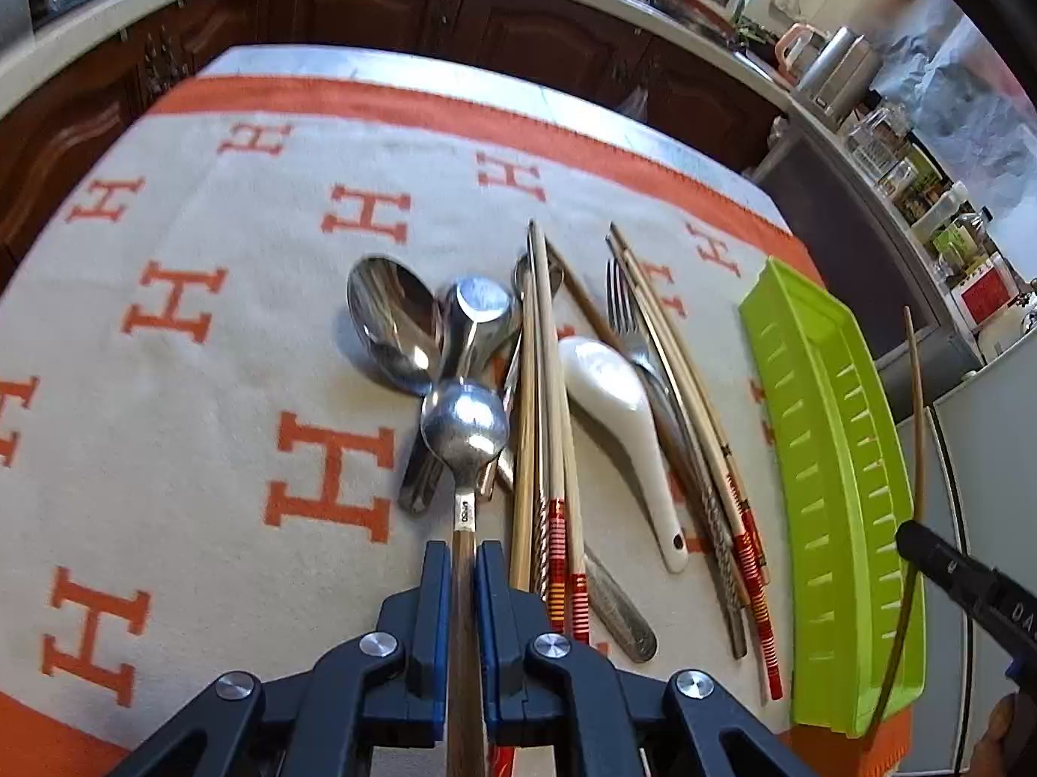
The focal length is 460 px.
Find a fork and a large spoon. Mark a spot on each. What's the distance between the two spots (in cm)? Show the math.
Fork: pixel (620, 299), depth ≈ 24.3 cm
Large spoon: pixel (396, 312), depth ≈ 17.7 cm
Gap across the image ≈ 12.2 cm
Depth gap = 24.3 - 17.7 = 6.6 cm
Distance = √(gap across the image² + depth gap²) = √(12.2² + 6.6²) = 13.9 cm
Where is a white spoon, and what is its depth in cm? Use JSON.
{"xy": [604, 384], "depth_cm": 19.6}
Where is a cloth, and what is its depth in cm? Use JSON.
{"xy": [176, 444], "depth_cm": 15.6}
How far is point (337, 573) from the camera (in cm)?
15.4
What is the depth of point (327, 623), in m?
0.146
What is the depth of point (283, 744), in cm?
6.1
